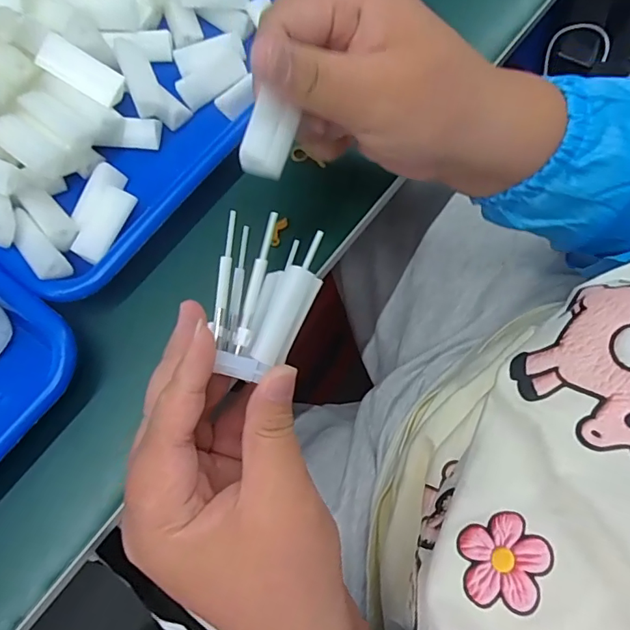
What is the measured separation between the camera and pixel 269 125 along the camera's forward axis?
20.2cm

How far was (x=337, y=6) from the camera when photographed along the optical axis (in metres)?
0.207

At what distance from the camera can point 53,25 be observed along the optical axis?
0.936 feet

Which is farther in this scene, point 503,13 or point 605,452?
point 503,13

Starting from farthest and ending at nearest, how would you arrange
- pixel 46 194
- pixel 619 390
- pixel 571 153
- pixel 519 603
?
pixel 46 194 > pixel 571 153 > pixel 619 390 > pixel 519 603

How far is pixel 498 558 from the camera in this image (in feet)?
0.608

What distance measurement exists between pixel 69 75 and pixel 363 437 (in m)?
0.332

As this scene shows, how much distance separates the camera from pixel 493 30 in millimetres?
917

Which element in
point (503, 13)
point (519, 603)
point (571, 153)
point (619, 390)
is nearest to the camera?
point (519, 603)

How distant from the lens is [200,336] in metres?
0.192

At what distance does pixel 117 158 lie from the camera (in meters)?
0.299

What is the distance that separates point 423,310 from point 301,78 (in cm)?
28.0

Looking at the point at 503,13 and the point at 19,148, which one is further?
the point at 503,13

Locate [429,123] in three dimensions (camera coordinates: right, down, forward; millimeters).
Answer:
(52, -87, 217)

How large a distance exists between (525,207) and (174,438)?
0.231m

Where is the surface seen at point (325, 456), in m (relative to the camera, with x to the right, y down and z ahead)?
(0.008, 0.117, 0.395)

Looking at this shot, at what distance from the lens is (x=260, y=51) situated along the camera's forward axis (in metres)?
0.189

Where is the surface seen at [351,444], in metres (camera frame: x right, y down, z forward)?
(0.030, 0.109, 0.401)

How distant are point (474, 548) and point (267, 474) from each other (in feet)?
0.290

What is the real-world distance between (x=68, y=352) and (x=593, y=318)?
10.00 inches

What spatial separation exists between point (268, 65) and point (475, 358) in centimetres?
24.9

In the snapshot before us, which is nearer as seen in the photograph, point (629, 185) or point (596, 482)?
point (596, 482)

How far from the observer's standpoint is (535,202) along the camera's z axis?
0.275 meters
